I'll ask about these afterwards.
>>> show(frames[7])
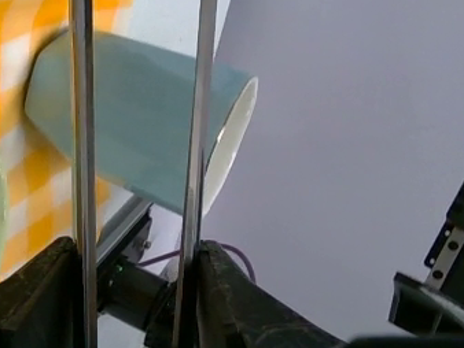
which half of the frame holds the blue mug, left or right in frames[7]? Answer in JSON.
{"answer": "left"}
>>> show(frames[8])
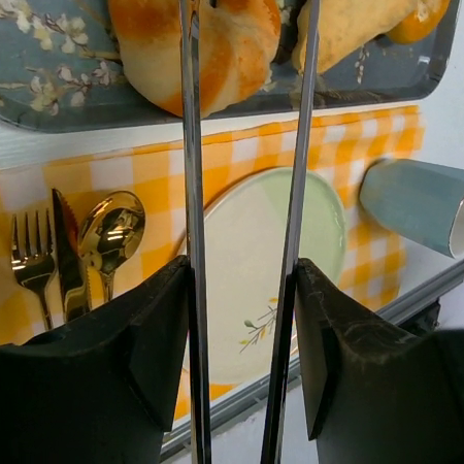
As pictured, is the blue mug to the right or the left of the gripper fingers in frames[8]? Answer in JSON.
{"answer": "right"}
